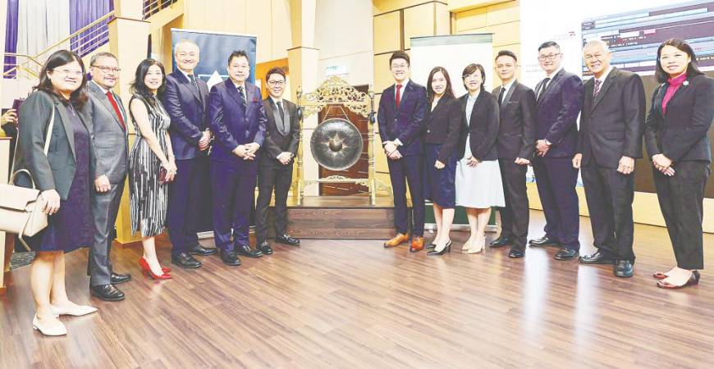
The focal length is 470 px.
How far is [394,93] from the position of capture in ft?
12.2

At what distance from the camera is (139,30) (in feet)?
13.0

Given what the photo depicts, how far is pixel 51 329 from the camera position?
86.3 inches

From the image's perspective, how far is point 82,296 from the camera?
2744mm

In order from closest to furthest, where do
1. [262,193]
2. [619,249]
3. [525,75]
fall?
[619,249] → [262,193] → [525,75]

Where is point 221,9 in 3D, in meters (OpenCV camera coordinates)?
(-1.90, -2.46, 6.65)

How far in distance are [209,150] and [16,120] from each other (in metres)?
1.64

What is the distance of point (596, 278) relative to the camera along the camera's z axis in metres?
2.95

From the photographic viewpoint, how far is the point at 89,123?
93.0 inches

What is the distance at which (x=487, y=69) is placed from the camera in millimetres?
4609

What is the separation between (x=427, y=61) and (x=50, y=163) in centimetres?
356

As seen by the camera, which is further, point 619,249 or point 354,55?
point 354,55

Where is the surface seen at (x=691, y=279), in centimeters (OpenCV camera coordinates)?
(196, 55, 278)

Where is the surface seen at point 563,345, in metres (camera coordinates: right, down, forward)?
(0.87, 0.68, 2.00)

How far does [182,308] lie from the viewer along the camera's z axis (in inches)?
99.0

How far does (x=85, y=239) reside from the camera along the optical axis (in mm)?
2277

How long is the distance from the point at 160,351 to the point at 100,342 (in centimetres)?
32

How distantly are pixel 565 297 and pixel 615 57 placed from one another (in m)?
3.25

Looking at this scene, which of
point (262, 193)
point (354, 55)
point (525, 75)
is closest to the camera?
point (262, 193)

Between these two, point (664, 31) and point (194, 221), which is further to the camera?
point (664, 31)

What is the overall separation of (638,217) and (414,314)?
3523mm

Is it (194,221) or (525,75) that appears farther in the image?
(525,75)

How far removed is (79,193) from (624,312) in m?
2.72
